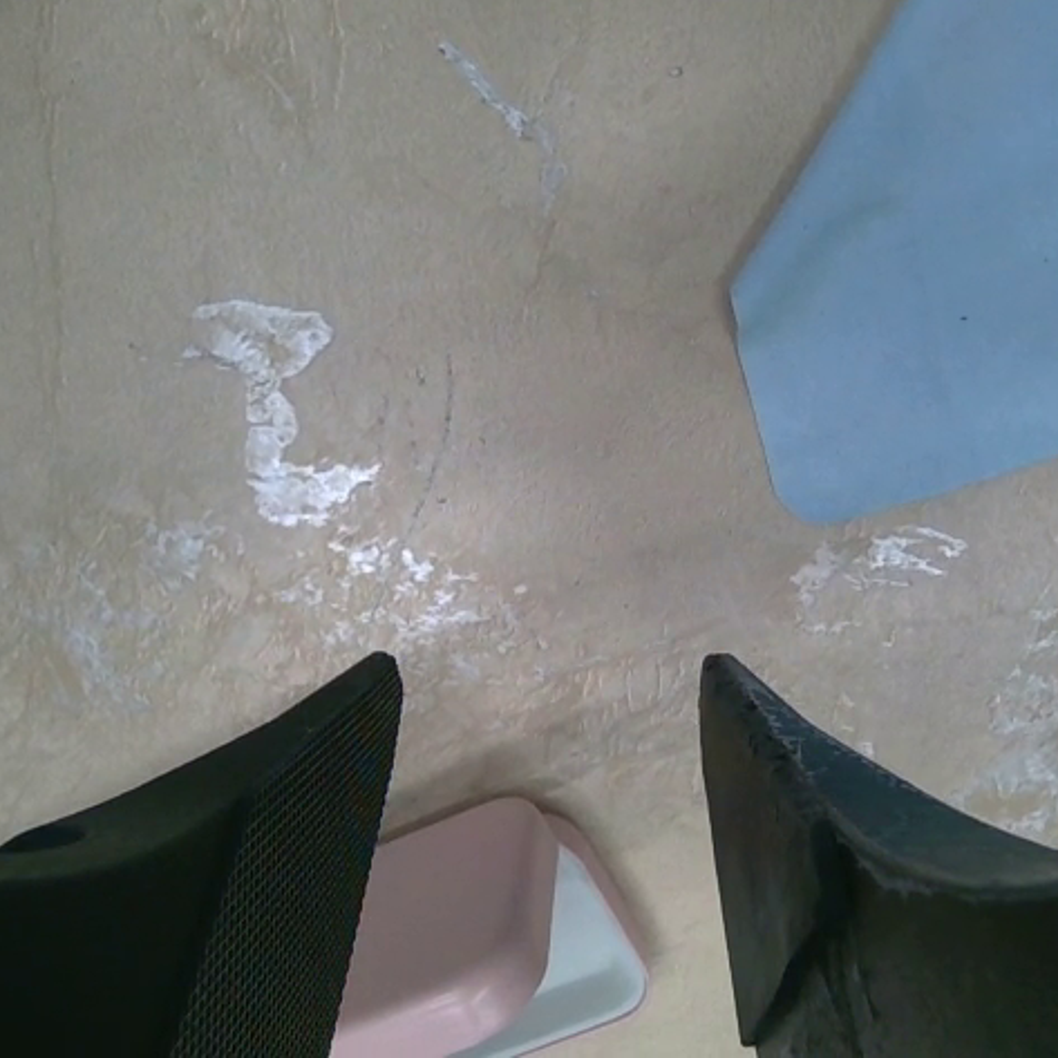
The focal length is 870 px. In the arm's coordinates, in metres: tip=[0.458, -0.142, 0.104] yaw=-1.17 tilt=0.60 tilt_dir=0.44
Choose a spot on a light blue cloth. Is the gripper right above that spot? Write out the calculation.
Light blue cloth: at (1050, 186)
Going straight down, the gripper lands at: (571, 551)
Offset right in the picture ≈ 0.113 m
Offset up in the picture ≈ 0.091 m
Picture right, in the arm's axes = (cos(yaw), sin(yaw)) = (cos(-1.17), sin(-1.17)) = (0.390, -0.921)
Picture up, in the arm's axes = (-sin(yaw), cos(yaw)) = (0.921, 0.390)
Move = offset right · picture right + offset up · picture up = 0.113 · (0.390, -0.921) + 0.091 · (0.921, 0.390) = (0.128, -0.069) m
Target = tip + move = (0.458, -0.142) + (0.128, -0.069) = (0.586, -0.211) m
Distance to move = √(0.128² + (-0.069)²) = 0.145 m
Lined up (within 0.02 m)? 0.145 ≥ 0.02, so no
